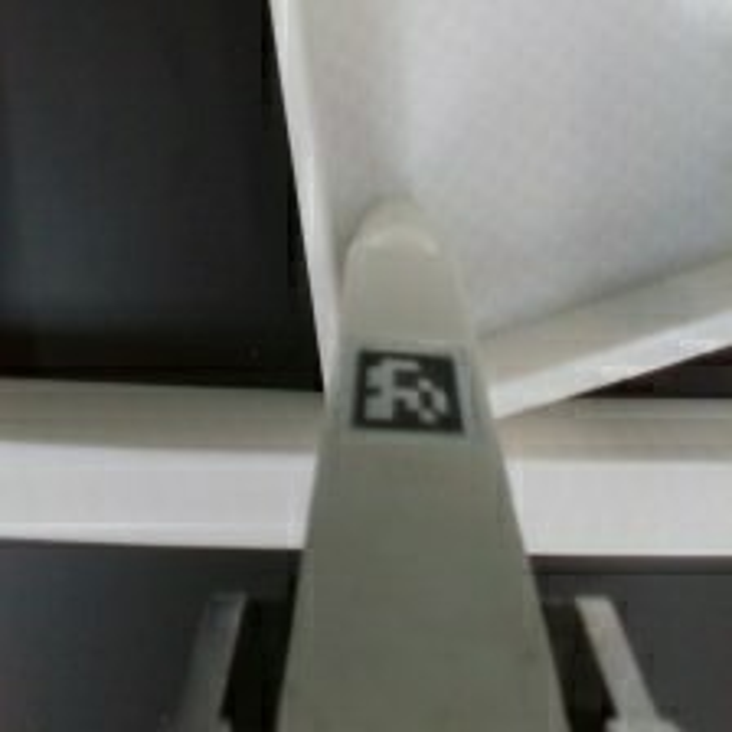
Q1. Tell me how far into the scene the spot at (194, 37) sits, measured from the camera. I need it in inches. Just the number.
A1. 6.7

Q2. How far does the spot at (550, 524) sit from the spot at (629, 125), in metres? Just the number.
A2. 0.081

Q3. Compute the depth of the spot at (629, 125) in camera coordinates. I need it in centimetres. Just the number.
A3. 17.7

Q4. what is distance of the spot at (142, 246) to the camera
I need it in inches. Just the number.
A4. 7.3

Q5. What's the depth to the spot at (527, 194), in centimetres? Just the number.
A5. 18.1

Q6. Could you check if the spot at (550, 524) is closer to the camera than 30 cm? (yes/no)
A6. Yes.

